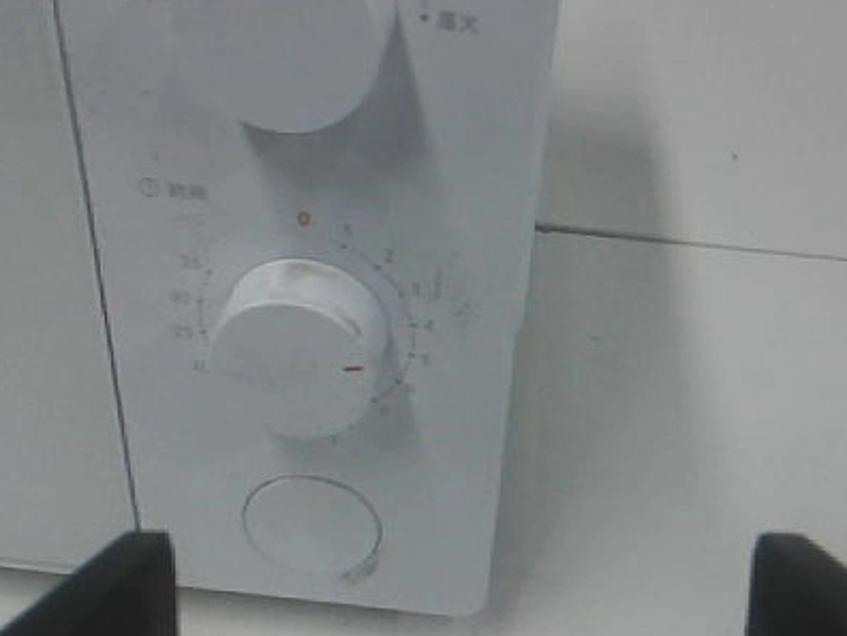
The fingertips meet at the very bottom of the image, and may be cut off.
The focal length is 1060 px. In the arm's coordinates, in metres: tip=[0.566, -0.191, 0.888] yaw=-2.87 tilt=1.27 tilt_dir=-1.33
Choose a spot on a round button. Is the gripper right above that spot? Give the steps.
Round button: at (311, 525)
Going straight down, the gripper lands: below the picture
Gap right in the picture ≈ -0.027 m
Gap up in the picture ≈ 0.112 m
Picture right, in the arm's axes = (cos(yaw), sin(yaw)) = (cos(-2.87), sin(-2.87)) = (-0.963, -0.268)
Picture up, in the arm's axes = (-sin(yaw), cos(yaw)) = (0.268, -0.963)
Move = gap right × picture right + gap up × picture up = -0.027 × (-0.963, -0.268) + 0.112 × (0.268, -0.963) = (0.056, -0.101) m
Goal = tip + move = (0.566, -0.191) + (0.056, -0.101) = (0.622, -0.292) m
Length of the move = √(0.056² + (-0.101)²) = 0.115 m
Lined up (within 0.02 m)? 0.115 ≥ 0.02, so no
